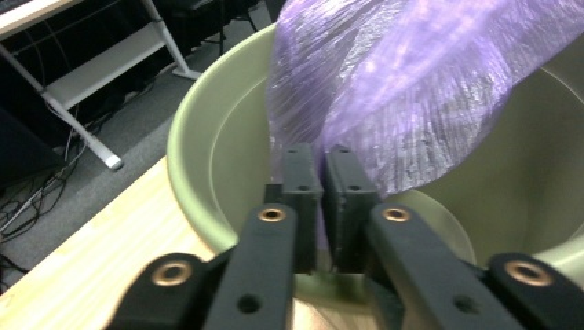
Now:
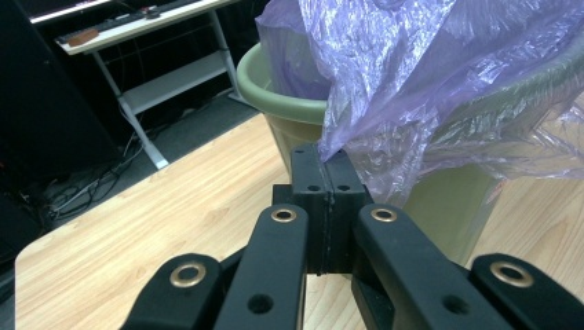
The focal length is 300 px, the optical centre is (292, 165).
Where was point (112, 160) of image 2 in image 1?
[52, 166]
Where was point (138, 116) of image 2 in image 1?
[72, 110]
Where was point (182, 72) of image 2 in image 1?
[113, 53]
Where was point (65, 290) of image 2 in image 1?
out of view
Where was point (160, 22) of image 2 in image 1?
[69, 0]
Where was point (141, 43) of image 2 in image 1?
[54, 23]
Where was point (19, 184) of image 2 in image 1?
out of view
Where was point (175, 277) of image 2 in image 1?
on the gripper
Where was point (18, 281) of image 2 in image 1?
out of view
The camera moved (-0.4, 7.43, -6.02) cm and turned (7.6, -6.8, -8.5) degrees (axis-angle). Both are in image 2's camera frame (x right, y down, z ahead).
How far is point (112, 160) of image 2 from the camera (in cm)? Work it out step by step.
In image 1: (52, 166)
Lens distortion: small
With the camera's turn undone = (52, 166) rotated by (-7.6, 6.8, 8.5) degrees = (105, 174)
Shift in y = 174 - 160 = 14 px
Pixels from centre = 174 - 165 = 9 px
Depth = (focal length * move down - pixels from centre * move ahead) / shift = (300 * 7.43 - 9 * (-6.02)) / 14 = (2229 - (-54.18)) / 14 = 2283.18 / 14 = 163.1 cm
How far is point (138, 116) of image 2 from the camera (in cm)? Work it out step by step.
In image 1: (72, 110)
Lens distortion: small
With the camera's turn undone = (72, 110) rotated by (-7.6, 6.8, 8.5) degrees = (133, 126)
Shift in y = 126 - 116 = 10 px
Pixels from centre = 126 - 165 = -39 px
Depth = (focal length * move down - pixels from centre * move ahead) / shift = (300 * 7.43 - (-39) * (-6.02)) / 10 = (2229 - 234.78) / 10 = 1994.22 / 10 = 199.4 cm
